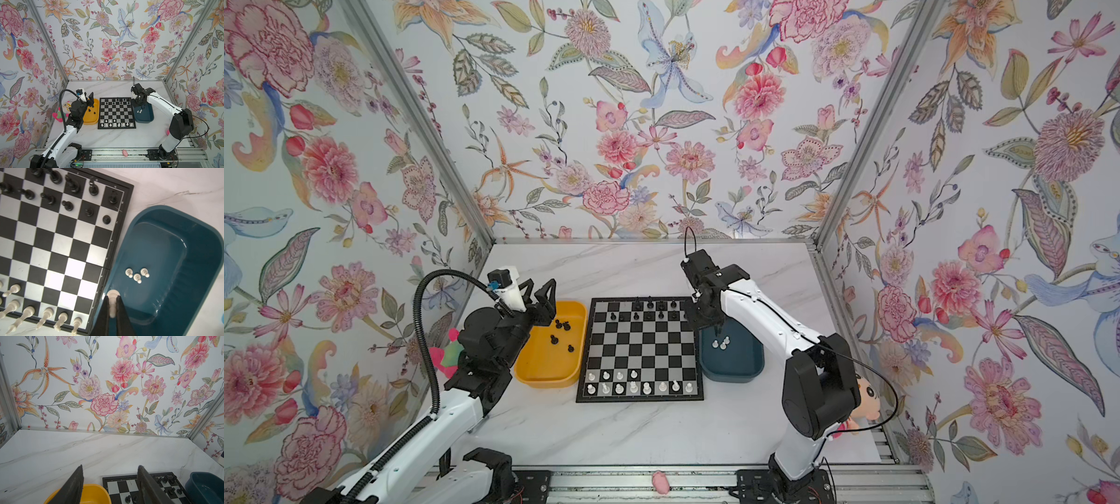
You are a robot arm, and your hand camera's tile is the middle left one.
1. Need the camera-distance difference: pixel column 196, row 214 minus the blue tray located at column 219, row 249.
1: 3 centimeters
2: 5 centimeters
2
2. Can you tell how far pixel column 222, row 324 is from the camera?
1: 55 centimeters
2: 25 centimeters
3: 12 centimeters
2
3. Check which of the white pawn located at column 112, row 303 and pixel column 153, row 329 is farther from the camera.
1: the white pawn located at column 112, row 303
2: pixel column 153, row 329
2
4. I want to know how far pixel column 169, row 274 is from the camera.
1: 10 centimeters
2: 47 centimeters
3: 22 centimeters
3
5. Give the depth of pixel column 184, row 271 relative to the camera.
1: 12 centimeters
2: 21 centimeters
2
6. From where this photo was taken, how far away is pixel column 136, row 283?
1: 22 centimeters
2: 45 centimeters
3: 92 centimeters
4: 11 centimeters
1
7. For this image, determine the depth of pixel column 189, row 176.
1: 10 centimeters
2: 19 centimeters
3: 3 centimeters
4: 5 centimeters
2
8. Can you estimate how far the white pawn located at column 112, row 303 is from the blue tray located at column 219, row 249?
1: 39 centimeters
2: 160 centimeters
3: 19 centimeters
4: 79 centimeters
3
